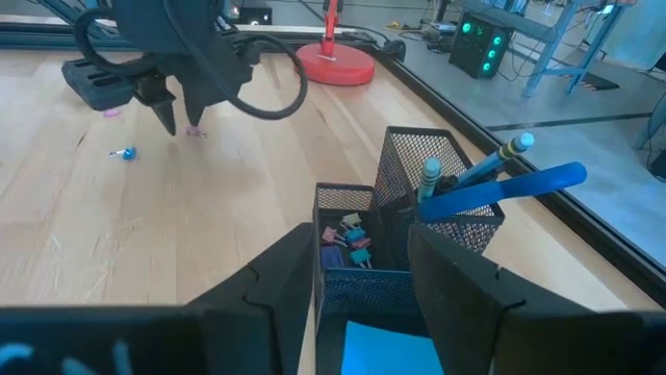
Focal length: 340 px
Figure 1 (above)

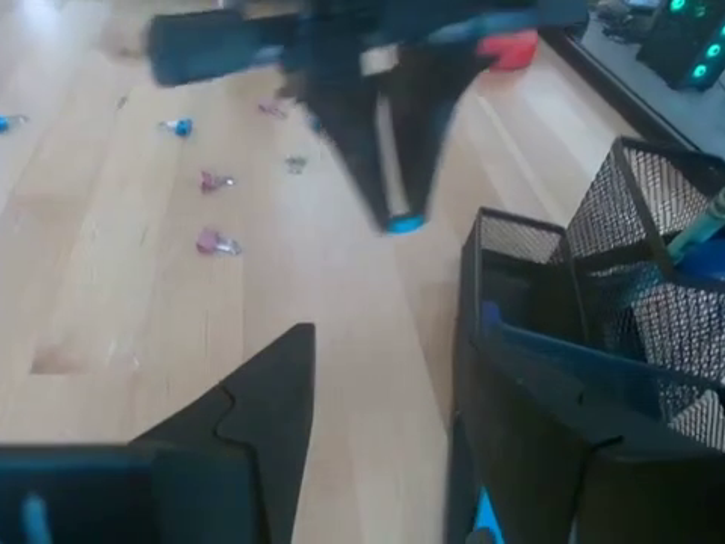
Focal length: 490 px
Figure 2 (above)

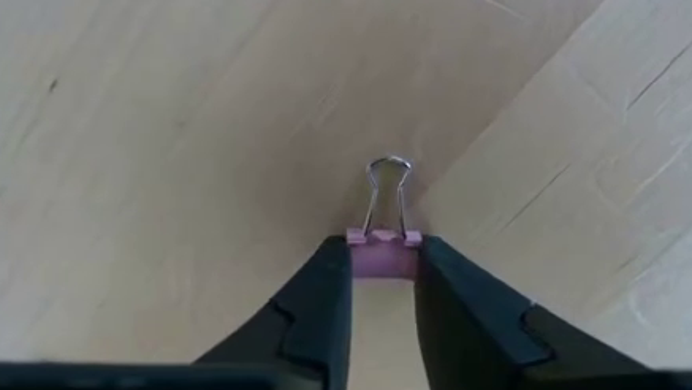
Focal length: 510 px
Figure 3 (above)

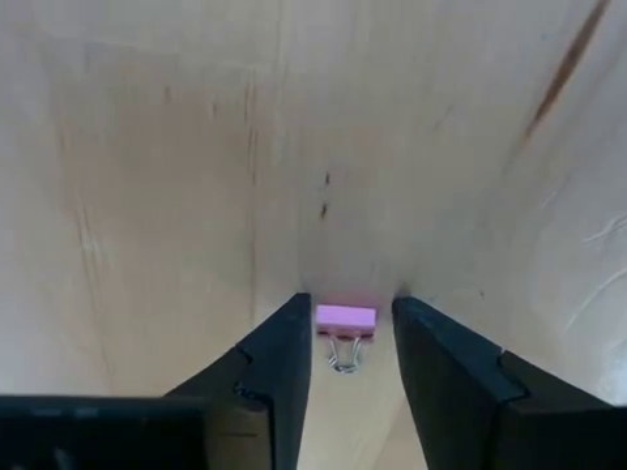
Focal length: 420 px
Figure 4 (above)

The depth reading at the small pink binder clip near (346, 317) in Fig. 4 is eleven centimetres.
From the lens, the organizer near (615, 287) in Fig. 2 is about twenty-four centimetres away.
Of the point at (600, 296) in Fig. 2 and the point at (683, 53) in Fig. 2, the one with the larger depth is the point at (683, 53) in Fig. 2.
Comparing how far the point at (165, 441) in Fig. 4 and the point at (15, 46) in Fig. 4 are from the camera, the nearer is the point at (165, 441) in Fig. 4.
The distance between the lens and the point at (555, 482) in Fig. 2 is seven centimetres.
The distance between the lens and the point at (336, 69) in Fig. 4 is eight centimetres.
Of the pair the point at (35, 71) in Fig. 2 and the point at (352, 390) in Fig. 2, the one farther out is the point at (35, 71) in Fig. 2.
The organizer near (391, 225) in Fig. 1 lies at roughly twenty-eight centimetres from the camera.
